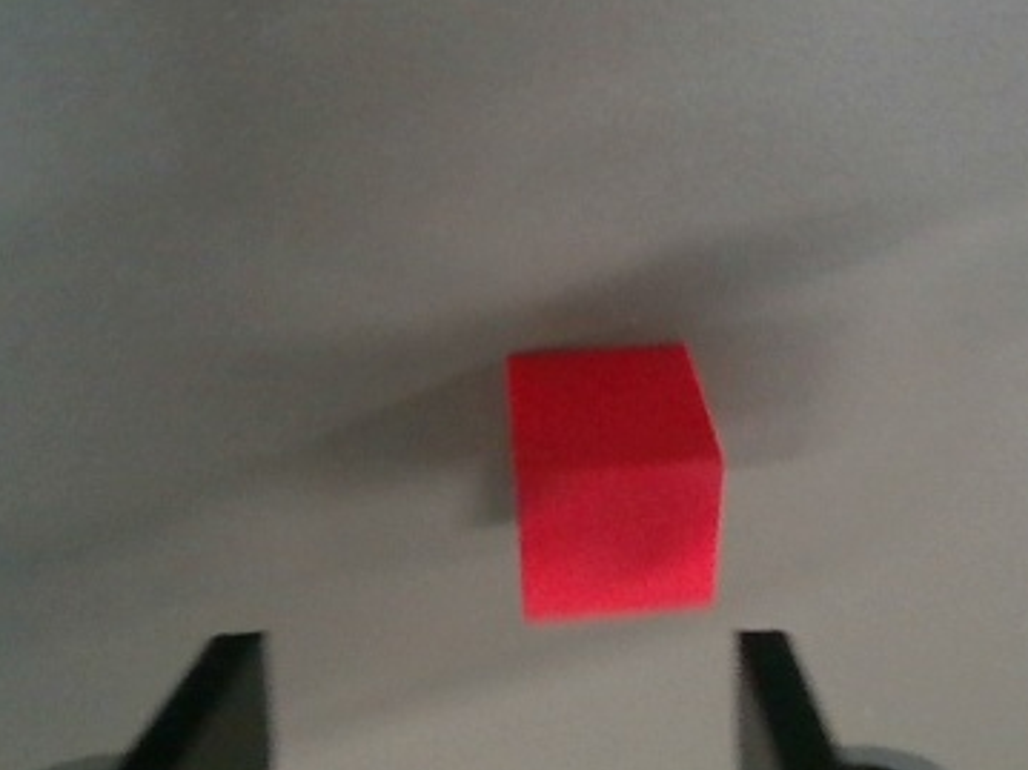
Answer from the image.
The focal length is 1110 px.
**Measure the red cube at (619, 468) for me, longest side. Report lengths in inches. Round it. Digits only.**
2

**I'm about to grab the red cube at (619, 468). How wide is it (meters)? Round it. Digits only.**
0.03

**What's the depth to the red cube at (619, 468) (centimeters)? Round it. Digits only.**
18

